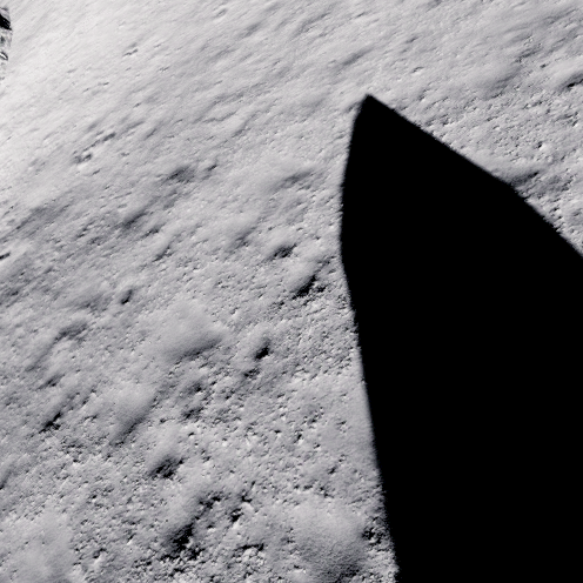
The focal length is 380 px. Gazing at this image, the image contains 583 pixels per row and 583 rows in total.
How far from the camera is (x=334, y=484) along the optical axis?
16.1 ft

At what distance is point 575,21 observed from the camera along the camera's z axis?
6.73 metres

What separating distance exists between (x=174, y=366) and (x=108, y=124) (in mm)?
11625

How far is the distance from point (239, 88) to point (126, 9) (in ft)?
37.4

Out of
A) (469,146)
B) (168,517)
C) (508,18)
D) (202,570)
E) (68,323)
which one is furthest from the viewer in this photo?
(68,323)

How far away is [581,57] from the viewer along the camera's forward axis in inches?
249

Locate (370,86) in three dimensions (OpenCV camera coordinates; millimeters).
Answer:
(1871, -4867, 8588)

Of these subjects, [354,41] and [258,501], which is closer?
[258,501]

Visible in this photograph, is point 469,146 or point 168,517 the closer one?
point 168,517

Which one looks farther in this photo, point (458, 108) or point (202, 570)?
point (458, 108)

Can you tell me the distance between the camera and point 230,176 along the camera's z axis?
30.5ft

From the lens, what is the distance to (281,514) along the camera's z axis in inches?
197

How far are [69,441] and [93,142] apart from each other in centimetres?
1138

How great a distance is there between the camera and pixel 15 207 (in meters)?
14.6

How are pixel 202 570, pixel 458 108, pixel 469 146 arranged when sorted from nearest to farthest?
pixel 202 570
pixel 469 146
pixel 458 108

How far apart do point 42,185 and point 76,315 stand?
821 cm

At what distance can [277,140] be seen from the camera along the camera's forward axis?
9174mm

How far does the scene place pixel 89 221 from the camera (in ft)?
37.4

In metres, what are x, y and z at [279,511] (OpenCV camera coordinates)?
(-0.16, 2.79, 5.02)

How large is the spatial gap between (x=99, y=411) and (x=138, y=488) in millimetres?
1883

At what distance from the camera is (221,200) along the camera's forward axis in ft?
29.5

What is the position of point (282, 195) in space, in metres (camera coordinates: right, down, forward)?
(-0.20, -2.12, 8.13)

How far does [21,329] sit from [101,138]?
7761 mm
